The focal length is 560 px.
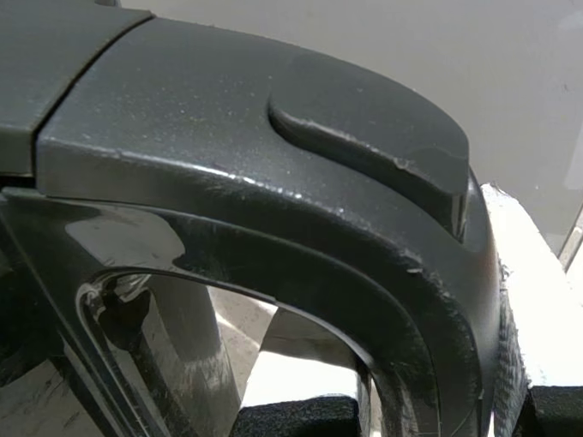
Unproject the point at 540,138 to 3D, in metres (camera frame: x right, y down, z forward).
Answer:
(0.070, -0.023, 0.150)

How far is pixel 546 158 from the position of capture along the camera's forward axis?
15.2 centimetres

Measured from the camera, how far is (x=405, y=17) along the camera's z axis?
6.29 inches

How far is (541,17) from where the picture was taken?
0.13 m

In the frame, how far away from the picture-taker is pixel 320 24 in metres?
0.18

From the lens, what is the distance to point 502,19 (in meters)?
0.14

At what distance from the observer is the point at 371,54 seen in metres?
0.18

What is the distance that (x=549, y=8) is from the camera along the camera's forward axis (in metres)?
0.13

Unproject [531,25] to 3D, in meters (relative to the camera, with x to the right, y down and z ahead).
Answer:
(0.061, -0.049, 0.135)

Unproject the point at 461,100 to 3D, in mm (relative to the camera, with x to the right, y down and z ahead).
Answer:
(51, -35, 161)

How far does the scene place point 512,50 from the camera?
0.466 ft

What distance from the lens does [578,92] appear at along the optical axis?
5.33 inches
